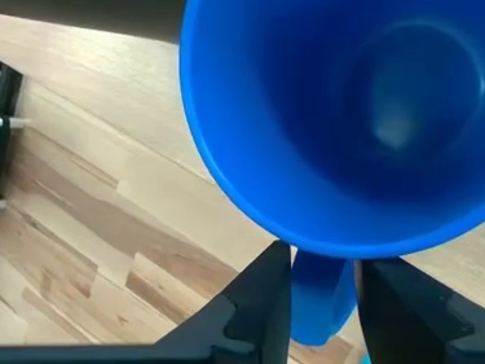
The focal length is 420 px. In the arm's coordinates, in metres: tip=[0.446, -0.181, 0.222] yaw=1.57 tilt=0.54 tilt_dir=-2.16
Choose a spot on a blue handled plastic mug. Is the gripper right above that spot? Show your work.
Blue handled plastic mug: pixel (384, 68)
Spot straight below the gripper: (326, 256)
Gap right in the picture ≈ 0.005 m
Gap up in the picture ≈ 0.055 m
Picture right, in the arm's axes = (cos(yaw), sin(yaw)) = (cos(1.57), sin(1.57)) = (0.001, 1.000)
Picture up, in the arm's axes = (-sin(yaw), cos(yaw)) = (-1.000, 0.001)
Move = gap right × picture right + gap up × picture up = 0.005 × (0.001, 1.000) + 0.055 × (-1.000, 0.001) = (-0.055, 0.005) m
Target = tip + move = (0.446, -0.181) + (-0.055, 0.005) = (0.391, -0.176) m
Length of the move = √((-0.055)² + 0.005²) = 0.055 m
Lined up (within 0.02 m)? 0.055 ≥ 0.02, so no
